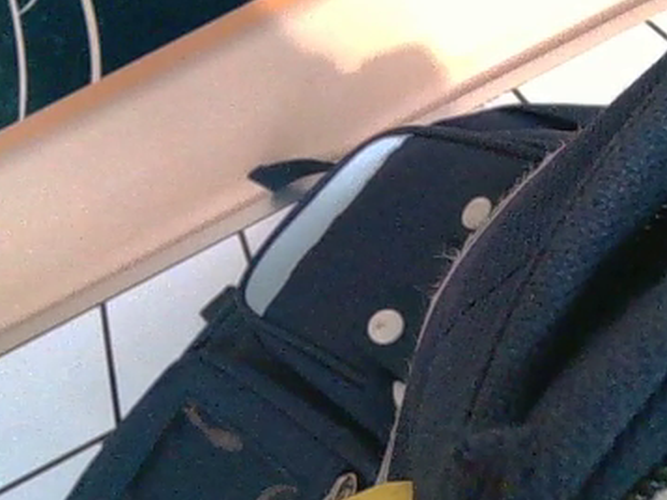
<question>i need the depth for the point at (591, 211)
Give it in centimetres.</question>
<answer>I'd say 6.8 cm.</answer>
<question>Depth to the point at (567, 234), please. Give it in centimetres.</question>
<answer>Looks like 6.9 cm.</answer>
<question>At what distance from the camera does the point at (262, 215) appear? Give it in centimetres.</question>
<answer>Close to 49.0 cm.</answer>
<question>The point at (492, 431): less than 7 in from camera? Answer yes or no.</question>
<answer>yes</answer>
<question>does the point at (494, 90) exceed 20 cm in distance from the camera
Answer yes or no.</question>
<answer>yes</answer>
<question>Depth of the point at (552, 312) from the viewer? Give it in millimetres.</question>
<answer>68 mm or so.</answer>
